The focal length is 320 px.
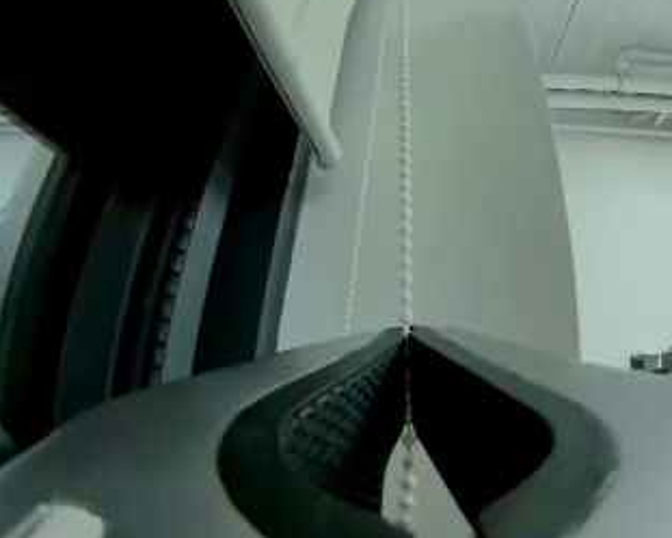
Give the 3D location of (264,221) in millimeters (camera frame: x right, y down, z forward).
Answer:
(-55, -35, 252)

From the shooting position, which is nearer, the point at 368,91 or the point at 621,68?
the point at 368,91

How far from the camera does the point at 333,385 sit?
3.21 inches

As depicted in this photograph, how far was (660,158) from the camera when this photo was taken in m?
1.487

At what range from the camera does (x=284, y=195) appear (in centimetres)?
25.2

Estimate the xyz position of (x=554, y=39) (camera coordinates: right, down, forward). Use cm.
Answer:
(127.8, -131.7, 131.7)

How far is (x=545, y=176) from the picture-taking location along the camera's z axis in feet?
0.747

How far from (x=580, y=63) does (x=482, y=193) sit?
2207 millimetres

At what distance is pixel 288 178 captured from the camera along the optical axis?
254 mm

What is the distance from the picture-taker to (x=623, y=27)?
1047 millimetres

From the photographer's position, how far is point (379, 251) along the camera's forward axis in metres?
0.261

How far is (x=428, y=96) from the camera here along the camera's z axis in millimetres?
273

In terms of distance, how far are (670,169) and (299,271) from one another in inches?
105.21

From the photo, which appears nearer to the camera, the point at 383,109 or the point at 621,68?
the point at 383,109

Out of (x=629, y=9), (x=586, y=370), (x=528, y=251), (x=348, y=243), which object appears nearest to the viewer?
(x=586, y=370)

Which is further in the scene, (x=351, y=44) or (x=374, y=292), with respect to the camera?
(x=351, y=44)

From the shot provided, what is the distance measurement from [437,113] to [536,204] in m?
0.126

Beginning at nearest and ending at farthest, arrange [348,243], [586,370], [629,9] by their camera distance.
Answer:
[586,370] → [348,243] → [629,9]

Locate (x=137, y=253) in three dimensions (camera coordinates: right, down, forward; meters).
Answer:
(-0.134, -0.004, 0.215)

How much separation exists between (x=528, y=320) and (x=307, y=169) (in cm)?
22.3

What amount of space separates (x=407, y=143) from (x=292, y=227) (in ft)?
0.408

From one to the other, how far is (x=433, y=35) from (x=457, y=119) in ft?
0.409

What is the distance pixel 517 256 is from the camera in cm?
22.6
